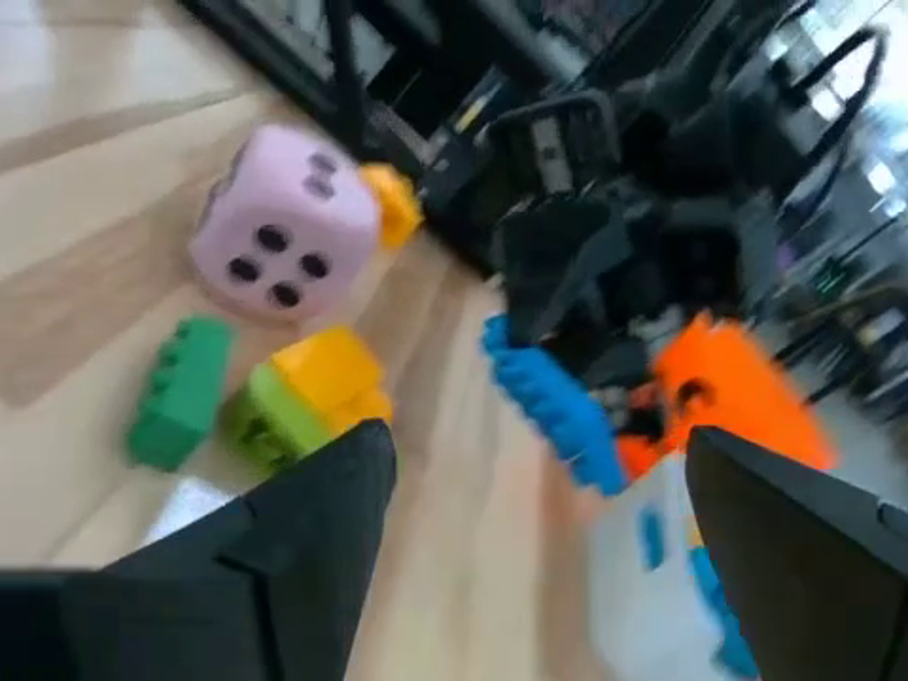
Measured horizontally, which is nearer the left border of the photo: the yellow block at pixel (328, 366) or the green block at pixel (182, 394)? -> the green block
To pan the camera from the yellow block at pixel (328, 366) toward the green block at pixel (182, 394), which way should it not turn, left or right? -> right
